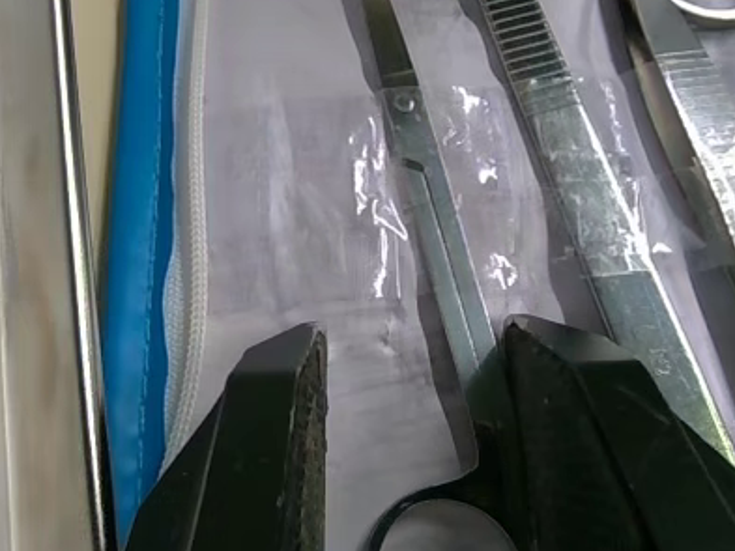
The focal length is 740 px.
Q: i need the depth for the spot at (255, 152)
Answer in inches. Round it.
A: 5 inches.
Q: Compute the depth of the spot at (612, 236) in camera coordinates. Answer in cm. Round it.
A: 11 centimetres.
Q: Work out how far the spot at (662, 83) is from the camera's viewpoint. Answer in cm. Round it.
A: 12 centimetres.
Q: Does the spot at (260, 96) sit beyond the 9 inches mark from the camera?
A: No.
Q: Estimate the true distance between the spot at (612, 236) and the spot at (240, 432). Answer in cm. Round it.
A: 7 centimetres.
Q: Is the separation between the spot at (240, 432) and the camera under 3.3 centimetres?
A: No.
